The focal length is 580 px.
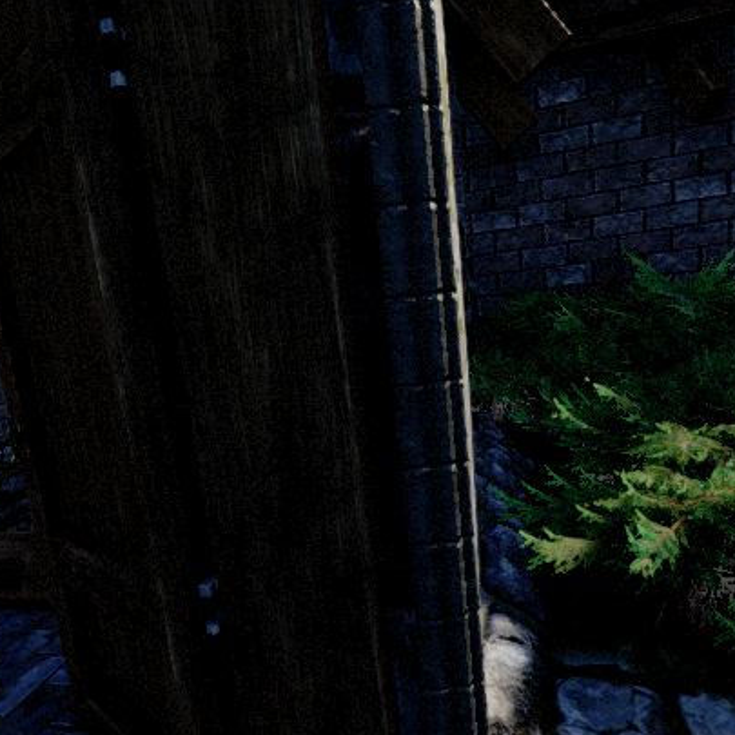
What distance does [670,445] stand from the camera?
7.81 feet

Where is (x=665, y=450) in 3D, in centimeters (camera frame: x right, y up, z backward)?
(112, -34, -237)

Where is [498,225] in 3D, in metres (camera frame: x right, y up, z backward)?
(1.12, 1.23, -5.55)

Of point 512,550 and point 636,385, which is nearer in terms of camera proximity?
point 512,550

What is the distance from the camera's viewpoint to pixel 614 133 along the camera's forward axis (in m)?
5.31

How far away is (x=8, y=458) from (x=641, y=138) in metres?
7.05

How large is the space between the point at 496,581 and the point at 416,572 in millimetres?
1239

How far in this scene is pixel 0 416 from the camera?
20.9 feet

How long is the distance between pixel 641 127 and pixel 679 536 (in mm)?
4166

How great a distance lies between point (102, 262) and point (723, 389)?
2812mm

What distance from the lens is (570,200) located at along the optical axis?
17.8ft

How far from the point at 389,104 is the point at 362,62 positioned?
0.31 ft

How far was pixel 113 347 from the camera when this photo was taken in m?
1.11

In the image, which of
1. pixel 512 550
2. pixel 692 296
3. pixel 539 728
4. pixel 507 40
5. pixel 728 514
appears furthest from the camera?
pixel 692 296

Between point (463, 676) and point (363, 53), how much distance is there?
136 cm

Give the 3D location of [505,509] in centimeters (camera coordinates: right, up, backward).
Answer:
(75, -81, -331)

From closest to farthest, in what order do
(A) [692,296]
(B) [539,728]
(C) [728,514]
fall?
(B) [539,728]
(C) [728,514]
(A) [692,296]

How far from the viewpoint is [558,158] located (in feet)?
17.7

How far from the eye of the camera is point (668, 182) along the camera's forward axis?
529cm

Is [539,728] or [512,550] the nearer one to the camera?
[539,728]

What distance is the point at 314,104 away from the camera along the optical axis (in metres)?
1.08

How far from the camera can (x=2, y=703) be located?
192 cm
